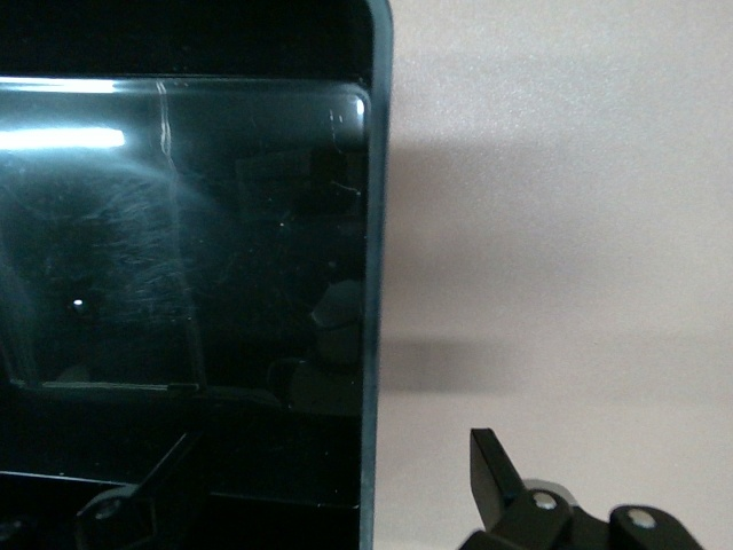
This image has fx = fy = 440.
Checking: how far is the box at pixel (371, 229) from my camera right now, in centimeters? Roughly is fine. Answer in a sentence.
In camera coordinates, the box at pixel (371, 229) has a depth of 11 cm.

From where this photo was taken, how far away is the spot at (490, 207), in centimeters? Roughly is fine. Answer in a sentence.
The spot at (490, 207) appears at a camera distance of 20 cm.

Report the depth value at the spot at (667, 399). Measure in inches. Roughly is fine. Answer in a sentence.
The depth of the spot at (667, 399) is 9 in.

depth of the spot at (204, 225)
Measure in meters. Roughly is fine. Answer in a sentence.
Measured from the camera, the spot at (204, 225) is 0.22 m away.

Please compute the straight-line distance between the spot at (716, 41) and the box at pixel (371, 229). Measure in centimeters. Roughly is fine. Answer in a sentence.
A string stretched from the spot at (716, 41) to the box at pixel (371, 229) would measure 18 cm.

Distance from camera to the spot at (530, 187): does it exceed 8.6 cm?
yep

